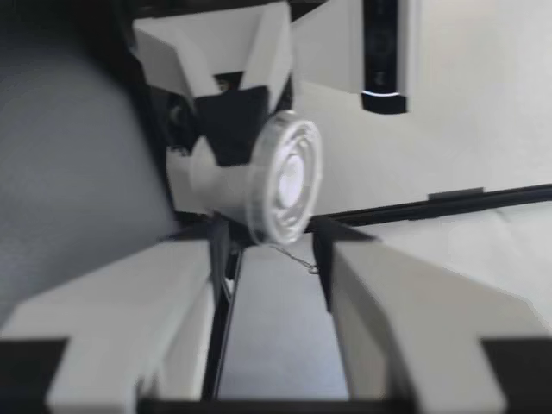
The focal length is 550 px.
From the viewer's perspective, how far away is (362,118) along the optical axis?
2.594 ft

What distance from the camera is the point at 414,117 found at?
0.779 metres

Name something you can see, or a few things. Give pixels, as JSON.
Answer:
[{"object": "lid", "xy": [285, 183]}]

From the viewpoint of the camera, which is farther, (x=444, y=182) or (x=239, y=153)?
(x=444, y=182)

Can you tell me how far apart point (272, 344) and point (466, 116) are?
414 millimetres

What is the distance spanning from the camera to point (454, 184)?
0.748 m

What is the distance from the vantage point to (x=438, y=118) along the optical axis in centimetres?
77.4

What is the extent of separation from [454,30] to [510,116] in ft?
0.517

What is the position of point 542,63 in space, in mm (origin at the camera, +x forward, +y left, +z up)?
(779, -383, 216)

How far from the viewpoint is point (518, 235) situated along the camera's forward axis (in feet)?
2.330

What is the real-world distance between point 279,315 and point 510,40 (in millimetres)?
519

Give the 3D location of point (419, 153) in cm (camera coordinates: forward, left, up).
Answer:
(76.5, -20.3, 8.5)

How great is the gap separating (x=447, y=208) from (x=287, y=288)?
239mm

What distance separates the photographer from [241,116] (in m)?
0.123

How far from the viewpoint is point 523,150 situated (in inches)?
29.41

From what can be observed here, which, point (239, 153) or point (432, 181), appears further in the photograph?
point (432, 181)

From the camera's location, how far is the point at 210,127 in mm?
125
